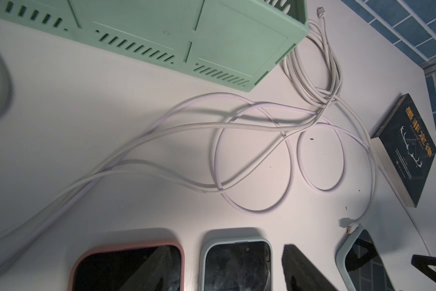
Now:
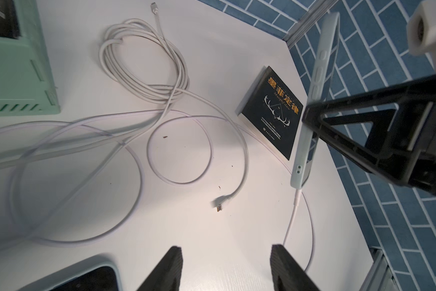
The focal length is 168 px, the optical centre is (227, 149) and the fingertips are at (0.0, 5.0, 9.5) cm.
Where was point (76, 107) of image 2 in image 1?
[257, 91]
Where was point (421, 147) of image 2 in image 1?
out of view
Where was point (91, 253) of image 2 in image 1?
[252, 223]
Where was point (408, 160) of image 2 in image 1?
out of view
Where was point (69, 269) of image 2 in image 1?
[238, 230]
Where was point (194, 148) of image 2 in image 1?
[331, 158]
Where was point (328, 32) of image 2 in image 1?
out of view
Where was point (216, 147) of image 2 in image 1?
[349, 164]
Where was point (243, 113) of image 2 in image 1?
[380, 138]
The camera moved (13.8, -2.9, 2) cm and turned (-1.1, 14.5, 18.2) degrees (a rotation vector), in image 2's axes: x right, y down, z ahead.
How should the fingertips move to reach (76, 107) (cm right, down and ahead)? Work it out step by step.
Match in image 1: (257, 91)
Lens distortion: small
Without the rotation = (257, 91) rotated by (1.1, -14.5, -18.2) degrees = (195, 88)
Parallax in x = 195 - 76 = 119 px
Pixels from centre = 195 - 227 = -32 px
Depth = (focal length * move right - pixels from centre * move ahead) / parallax = (168 * 13.8 - (-32) * 2) / 119 = (2318.4 - (-64)) / 119 = 2382.4 / 119 = 20.0 cm
Right of the camera ~ -18.0 cm
Down from the camera ~ -4.8 cm
Offset = (right, down, depth) - fingertips = (-18.0, -4.8, 20.0) - (0.0, 5.0, 9.5) = (-18.0, -9.8, 10.5) cm
Would closing now pinch that exact spot? no
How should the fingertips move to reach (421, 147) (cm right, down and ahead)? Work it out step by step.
Match in image 1: out of view, so can't triangulate
Depth ~ 9.5 cm
Right of the camera = (x - centre x) * depth / focal length = (421 - 227) * 9.5 / 168 = 11.0 cm
Down from the camera = (y - centre y) * depth / focal length = (147 - 149) * 9.5 / 168 = -0.1 cm
Offset = (right, down, depth) - fingertips = (11.0, -0.1, 9.5) - (0.0, 5.0, 9.5) = (11.0, -5.1, 0.0) cm
Would closing now pinch that exact spot? no
